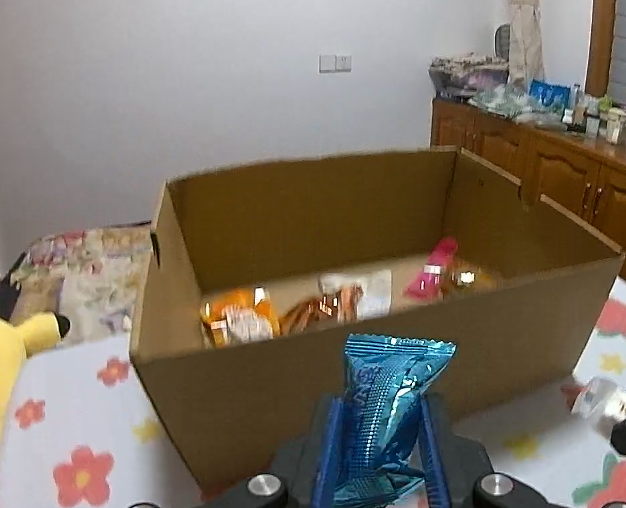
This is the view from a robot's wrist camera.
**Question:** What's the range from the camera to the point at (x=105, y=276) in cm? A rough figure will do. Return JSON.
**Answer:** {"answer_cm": 101}

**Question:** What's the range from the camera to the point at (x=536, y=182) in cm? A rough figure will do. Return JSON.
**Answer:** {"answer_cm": 155}

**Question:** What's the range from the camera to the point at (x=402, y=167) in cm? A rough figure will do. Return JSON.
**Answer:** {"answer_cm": 41}

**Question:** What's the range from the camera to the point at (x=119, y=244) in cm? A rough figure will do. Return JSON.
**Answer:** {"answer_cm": 116}

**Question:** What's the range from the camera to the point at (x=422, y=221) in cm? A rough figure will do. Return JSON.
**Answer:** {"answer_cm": 44}

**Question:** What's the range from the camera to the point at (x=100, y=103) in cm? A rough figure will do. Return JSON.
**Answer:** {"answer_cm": 166}

